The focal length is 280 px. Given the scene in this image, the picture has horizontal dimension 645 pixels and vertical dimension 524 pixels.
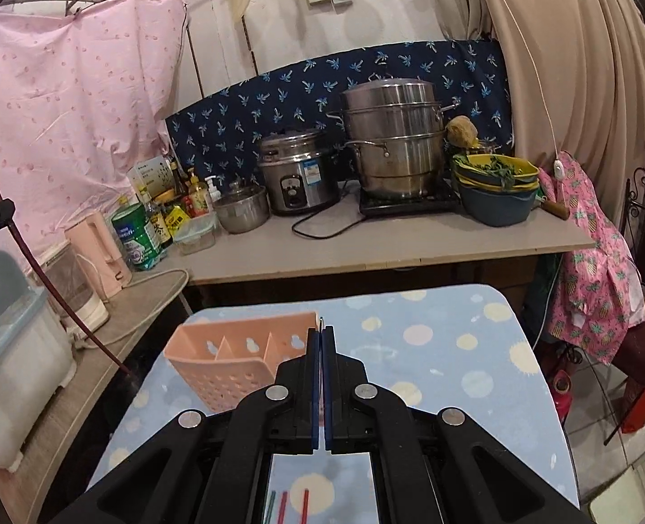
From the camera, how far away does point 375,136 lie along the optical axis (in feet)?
2.110

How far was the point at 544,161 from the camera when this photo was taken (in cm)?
73.5

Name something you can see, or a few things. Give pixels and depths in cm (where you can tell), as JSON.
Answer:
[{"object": "counter", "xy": [409, 245], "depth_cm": 60.1}, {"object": "pink holder", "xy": [229, 352]}, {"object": "blue dotted table", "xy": [453, 357], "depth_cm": 35.7}]

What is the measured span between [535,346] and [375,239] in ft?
2.262

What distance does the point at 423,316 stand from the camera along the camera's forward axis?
44.9cm

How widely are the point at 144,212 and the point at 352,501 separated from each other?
3.020ft

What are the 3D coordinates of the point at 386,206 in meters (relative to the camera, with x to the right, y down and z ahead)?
(0.171, -0.147, 0.721)

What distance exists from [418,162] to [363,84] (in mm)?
250

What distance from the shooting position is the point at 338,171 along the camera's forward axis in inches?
42.65

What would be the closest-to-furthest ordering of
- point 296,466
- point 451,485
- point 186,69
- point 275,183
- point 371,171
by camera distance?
point 451,485 < point 296,466 < point 371,171 < point 275,183 < point 186,69

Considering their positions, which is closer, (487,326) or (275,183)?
(487,326)

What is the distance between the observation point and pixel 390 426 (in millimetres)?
60

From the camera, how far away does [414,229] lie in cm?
66.1

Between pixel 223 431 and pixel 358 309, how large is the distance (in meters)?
0.453

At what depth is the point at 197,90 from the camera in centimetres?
102.9

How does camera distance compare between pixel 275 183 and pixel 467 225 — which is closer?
pixel 467 225

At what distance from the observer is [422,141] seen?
0.626m

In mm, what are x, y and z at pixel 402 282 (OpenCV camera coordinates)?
(190, 49, 643)
